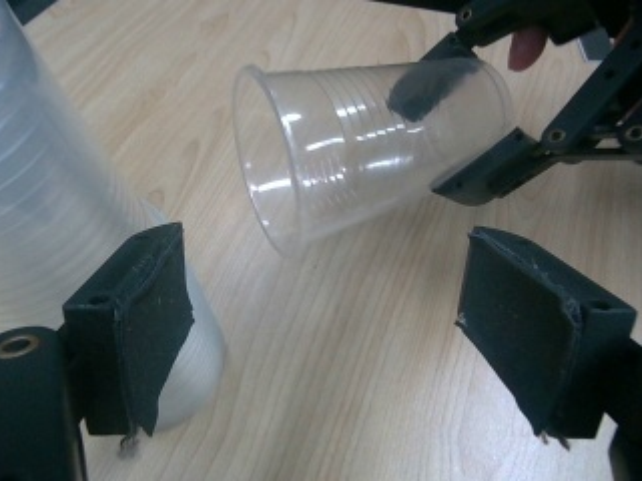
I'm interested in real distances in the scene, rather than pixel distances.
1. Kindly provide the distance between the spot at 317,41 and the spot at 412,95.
Somewhere around 25.3 centimetres.
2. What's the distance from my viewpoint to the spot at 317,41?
Roughly 37.9 centimetres.
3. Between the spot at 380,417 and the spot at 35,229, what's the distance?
~16.7 centimetres
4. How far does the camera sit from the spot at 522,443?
That's 20.0 centimetres.
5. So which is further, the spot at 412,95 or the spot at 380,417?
That's the spot at 380,417.
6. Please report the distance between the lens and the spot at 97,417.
7.0 centimetres.
